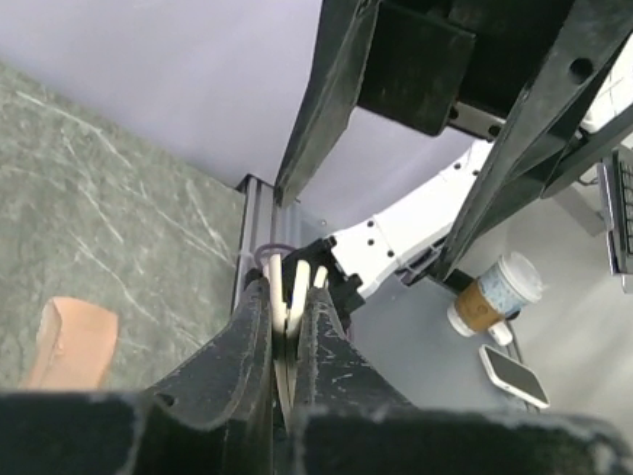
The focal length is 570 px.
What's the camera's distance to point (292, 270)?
21.3 in
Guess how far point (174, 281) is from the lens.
24.5 in
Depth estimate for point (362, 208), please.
35.1 in
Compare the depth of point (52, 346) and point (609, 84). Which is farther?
point (609, 84)
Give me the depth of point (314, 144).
8.0 in
